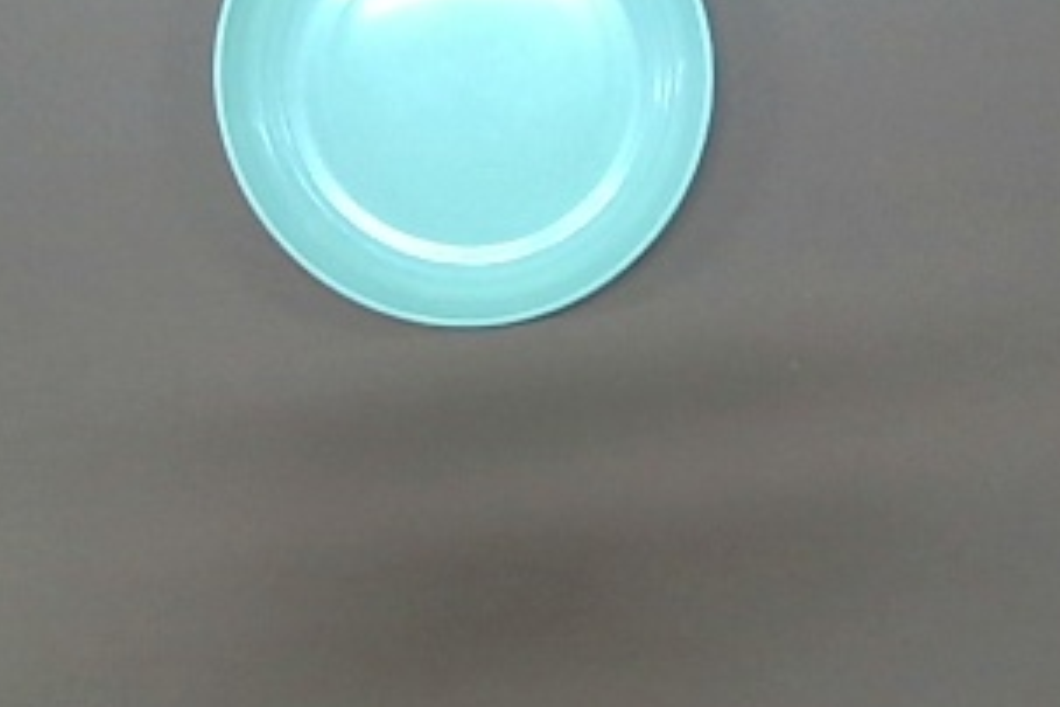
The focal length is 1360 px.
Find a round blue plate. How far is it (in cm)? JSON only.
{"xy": [467, 33], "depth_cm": 55.1}
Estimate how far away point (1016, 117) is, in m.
0.56
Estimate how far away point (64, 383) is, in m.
0.58
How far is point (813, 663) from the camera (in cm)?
59.2
